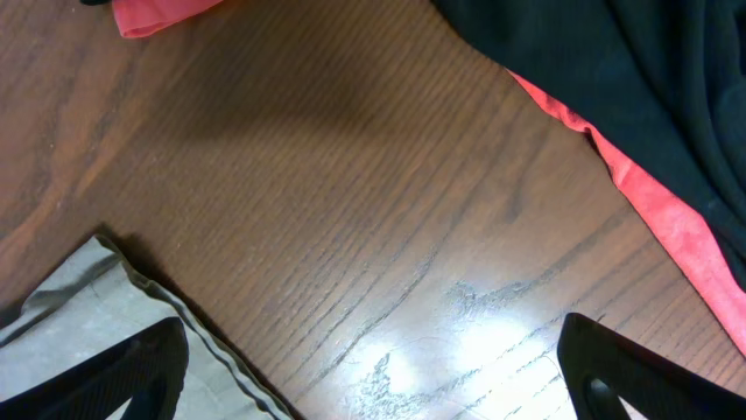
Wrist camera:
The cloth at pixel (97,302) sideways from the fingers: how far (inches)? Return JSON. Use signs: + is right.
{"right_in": -5.8}
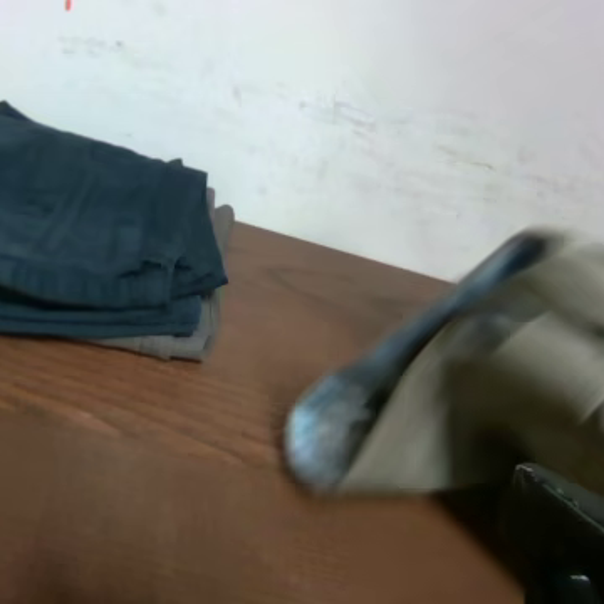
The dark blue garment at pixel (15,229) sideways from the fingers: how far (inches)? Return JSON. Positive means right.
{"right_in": -6.4}
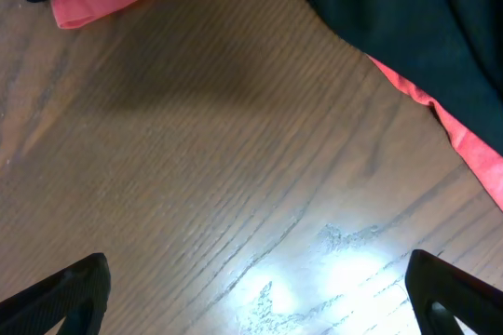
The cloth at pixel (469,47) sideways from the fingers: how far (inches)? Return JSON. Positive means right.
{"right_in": 5.1}
